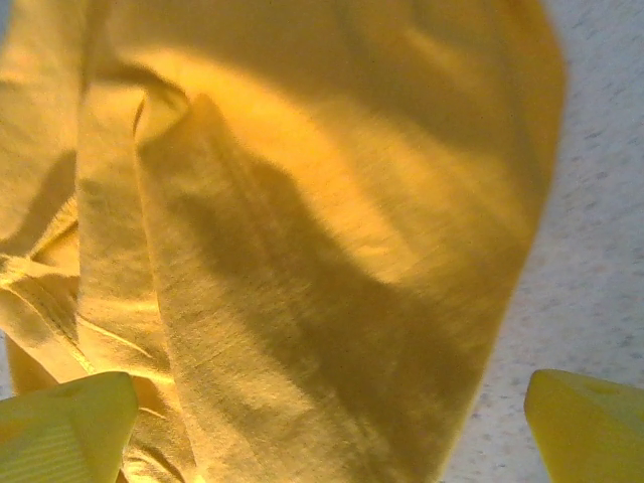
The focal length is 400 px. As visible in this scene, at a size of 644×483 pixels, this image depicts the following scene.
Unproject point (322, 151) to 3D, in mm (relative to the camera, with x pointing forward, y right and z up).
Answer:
(139, 0, 33)

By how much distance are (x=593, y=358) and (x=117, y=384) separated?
19.0 cm

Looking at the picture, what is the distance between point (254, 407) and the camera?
13.4cm

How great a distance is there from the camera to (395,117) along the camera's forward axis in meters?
0.141

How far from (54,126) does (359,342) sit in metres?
0.133

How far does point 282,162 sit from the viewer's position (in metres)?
0.139

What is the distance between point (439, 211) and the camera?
0.495ft

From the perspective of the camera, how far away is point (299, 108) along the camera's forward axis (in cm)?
13.2

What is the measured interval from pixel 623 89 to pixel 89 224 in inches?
9.57

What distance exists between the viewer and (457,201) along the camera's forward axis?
0.497 ft

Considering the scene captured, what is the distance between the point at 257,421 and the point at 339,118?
0.108 meters

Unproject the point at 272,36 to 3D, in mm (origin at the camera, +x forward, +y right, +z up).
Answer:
(132, -17, 70)

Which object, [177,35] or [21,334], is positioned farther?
[21,334]

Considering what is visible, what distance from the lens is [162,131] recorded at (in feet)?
0.428

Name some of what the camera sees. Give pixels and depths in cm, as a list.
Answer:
- t-shirt (302, 232): 14.3 cm

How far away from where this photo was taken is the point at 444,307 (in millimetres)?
157

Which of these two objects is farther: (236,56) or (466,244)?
(466,244)
